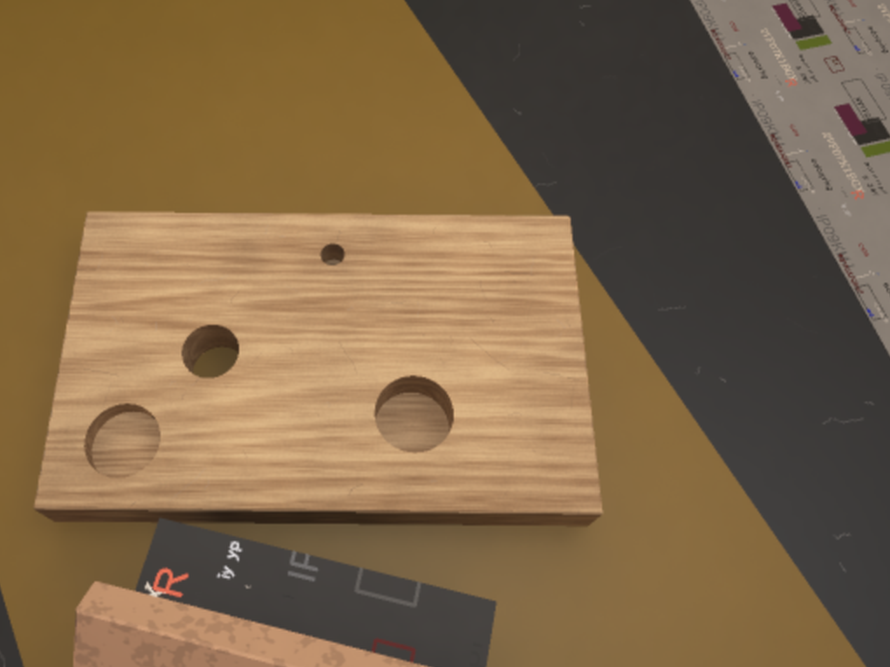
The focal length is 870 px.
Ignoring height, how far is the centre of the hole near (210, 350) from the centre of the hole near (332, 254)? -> 49 millimeters.
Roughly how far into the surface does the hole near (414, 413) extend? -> 16 millimeters.
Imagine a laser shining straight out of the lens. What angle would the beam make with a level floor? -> 67°.
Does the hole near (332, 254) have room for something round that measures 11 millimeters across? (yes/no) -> No.
